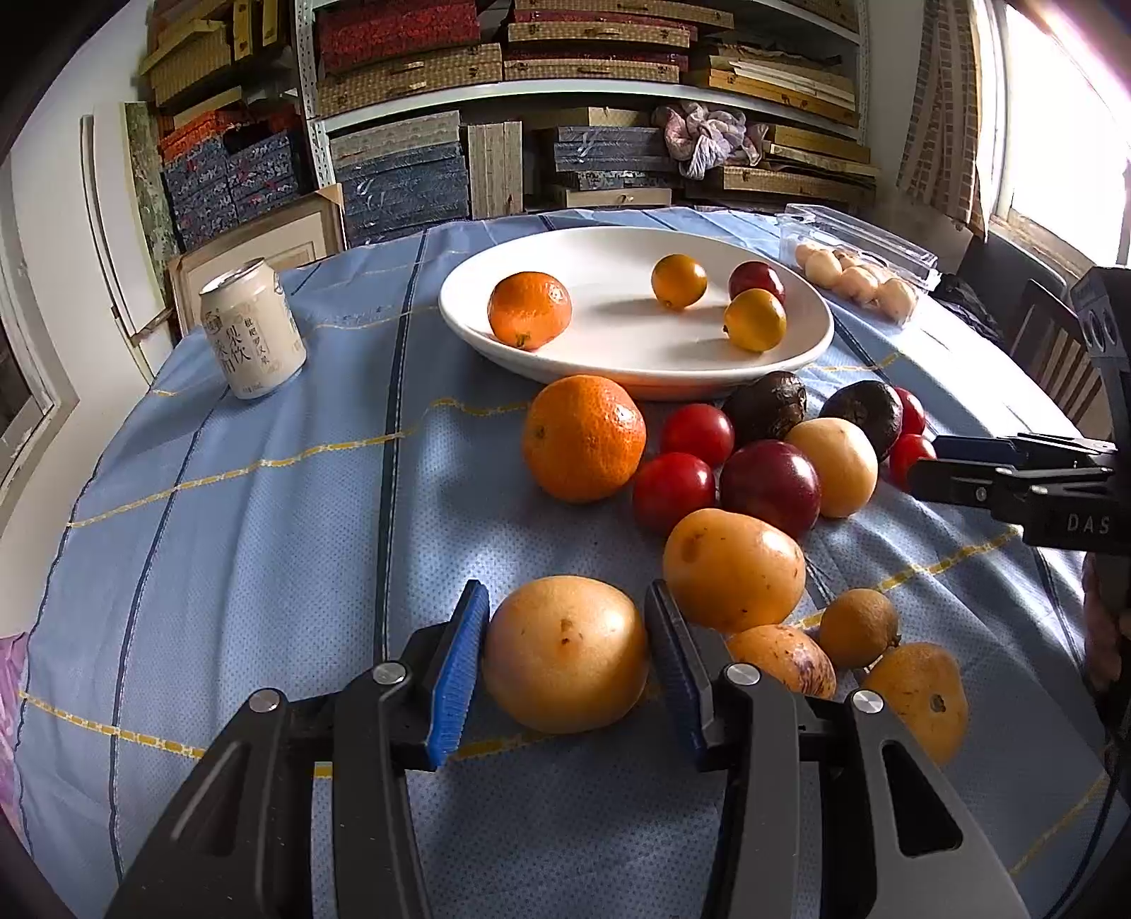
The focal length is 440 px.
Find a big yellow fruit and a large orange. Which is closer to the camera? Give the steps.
Big yellow fruit: pixel (567, 642), depth ≈ 9.5 cm
Large orange: pixel (583, 435), depth ≈ 14.7 cm
Depths: 9.5 < 14.7
Answer: big yellow fruit
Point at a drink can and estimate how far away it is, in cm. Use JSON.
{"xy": [245, 314], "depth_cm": 20.0}
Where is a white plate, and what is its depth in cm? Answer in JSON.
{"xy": [622, 336], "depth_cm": 25.3}
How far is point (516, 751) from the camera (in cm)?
10.9
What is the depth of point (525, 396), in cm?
22.2
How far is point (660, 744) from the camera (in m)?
0.11
